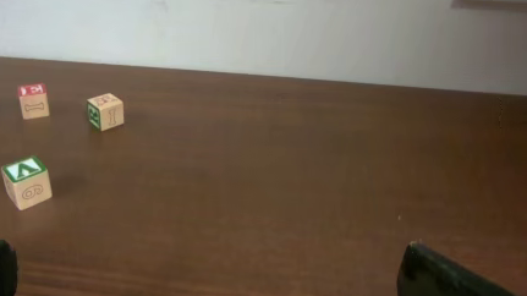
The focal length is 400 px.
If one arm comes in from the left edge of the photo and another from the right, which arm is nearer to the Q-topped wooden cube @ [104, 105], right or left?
left

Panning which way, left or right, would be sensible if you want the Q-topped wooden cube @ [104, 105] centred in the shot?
left

